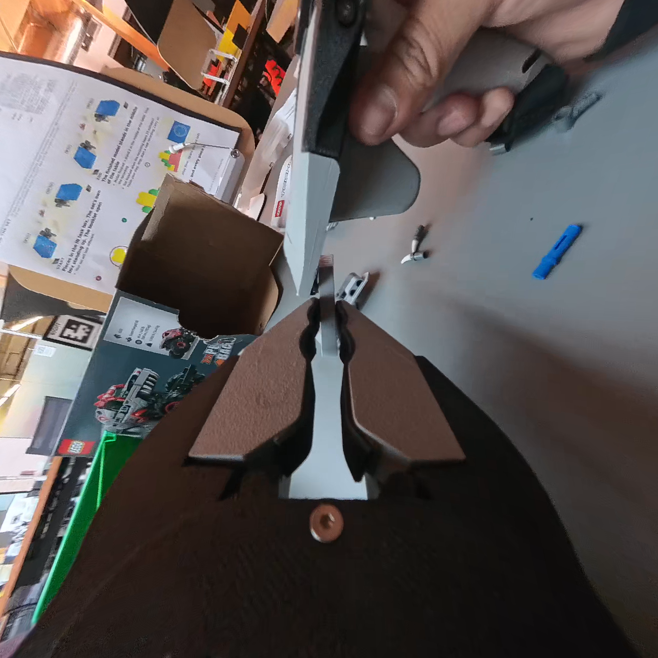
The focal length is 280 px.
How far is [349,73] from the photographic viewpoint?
0.303 feet

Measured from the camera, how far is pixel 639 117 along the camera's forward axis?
114 millimetres

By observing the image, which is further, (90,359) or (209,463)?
(90,359)

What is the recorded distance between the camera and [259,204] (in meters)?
0.484

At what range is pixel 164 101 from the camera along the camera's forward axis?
40.4 cm

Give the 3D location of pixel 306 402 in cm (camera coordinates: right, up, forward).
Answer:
(-0.6, -2.1, 7.7)

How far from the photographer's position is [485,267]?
0.145 m

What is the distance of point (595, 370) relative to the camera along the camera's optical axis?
0.333ft

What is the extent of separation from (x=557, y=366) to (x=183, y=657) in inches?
5.31

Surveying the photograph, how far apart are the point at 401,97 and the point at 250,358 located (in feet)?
0.352

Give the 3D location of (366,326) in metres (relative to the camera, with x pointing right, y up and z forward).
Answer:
(0.015, 0.001, 0.110)

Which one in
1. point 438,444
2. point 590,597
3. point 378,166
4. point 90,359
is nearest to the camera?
point 590,597

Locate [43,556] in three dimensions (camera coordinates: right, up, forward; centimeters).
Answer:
(-152.6, -121.4, 148.2)

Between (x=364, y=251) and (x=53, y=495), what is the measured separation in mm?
2199

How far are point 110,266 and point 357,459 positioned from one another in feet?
1.443

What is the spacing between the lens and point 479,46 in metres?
0.113

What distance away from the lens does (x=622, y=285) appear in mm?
103

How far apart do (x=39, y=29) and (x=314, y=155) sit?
7.954m

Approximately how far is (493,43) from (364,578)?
0.180 m

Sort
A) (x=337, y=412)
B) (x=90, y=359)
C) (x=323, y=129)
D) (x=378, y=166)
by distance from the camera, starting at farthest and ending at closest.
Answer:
(x=90, y=359) → (x=337, y=412) → (x=378, y=166) → (x=323, y=129)

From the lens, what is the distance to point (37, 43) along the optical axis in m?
4.453

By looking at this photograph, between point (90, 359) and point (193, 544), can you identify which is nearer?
point (193, 544)

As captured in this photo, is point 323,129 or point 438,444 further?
point 323,129
